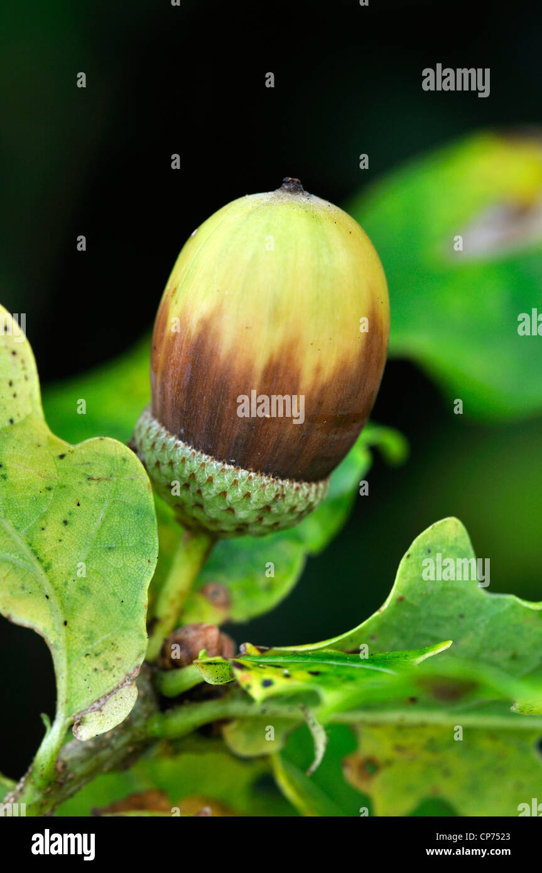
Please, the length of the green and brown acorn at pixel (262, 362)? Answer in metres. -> 0.028
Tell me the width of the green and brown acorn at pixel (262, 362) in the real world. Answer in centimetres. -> 1.8
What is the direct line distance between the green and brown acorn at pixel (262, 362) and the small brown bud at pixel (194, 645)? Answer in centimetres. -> 2.7
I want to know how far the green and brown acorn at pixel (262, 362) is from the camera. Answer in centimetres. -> 9.9
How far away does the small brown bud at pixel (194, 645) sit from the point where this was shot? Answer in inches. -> 4.4
